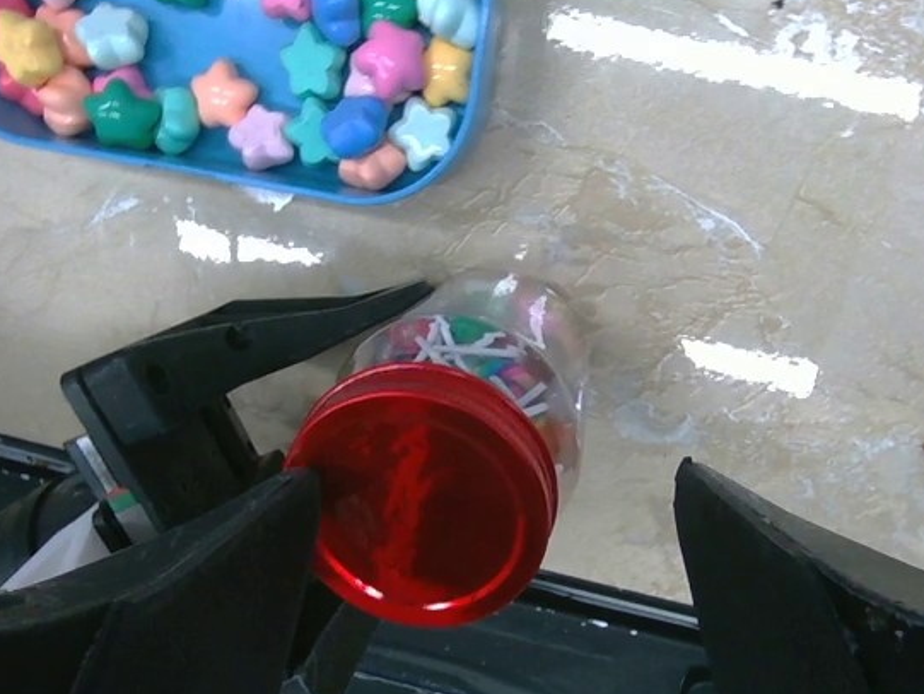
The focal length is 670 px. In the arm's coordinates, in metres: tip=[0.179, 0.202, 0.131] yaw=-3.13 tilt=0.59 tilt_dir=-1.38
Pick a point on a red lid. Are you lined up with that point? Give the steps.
Red lid: at (438, 474)
Spot straight below the gripper: (533, 347)
Offset right in the picture ≈ -0.012 m
Offset up in the picture ≈ -0.001 m
Picture right, in the arm's axes = (cos(yaw), sin(yaw)) = (cos(-3.13), sin(-3.13)) = (-1.000, -0.012)
Picture up, in the arm's axes = (-sin(yaw), cos(yaw)) = (0.012, -1.000)
Move = offset right × picture right + offset up × picture up = -0.012 × (-1.000, -0.012) + (-0.001) × (0.012, -1.000) = (0.012, 0.001) m
Target = tip + move = (0.179, 0.202) + (0.012, 0.001) = (0.191, 0.203) m
Distance to move = √(0.012² + 0.001²) = 0.012 m
Lined up (within 0.02 m)? 0.012 < 0.02, so yes
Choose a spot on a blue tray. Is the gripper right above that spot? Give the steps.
Blue tray: at (190, 38)
Spot straight below the gripper: (533, 347)
Offset right in the picture ≈ -0.125 m
Offset up in the picture ≈ 0.114 m
Picture right, in the arm's axes = (cos(yaw), sin(yaw)) = (cos(-3.13), sin(-3.13)) = (-1.000, -0.012)
Picture up, in the arm's axes = (-sin(yaw), cos(yaw)) = (0.012, -1.000)
Move = offset right × picture right + offset up × picture up = -0.125 × (-1.000, -0.012) + 0.114 × (0.012, -1.000) = (0.126, -0.113) m
Target = tip + move = (0.179, 0.202) + (0.126, -0.113) = (0.305, 0.089) m
Distance to move = √(0.126² + (-0.113)²) = 0.169 m
Lined up (within 0.02 m)? 0.169 ≥ 0.02, so no
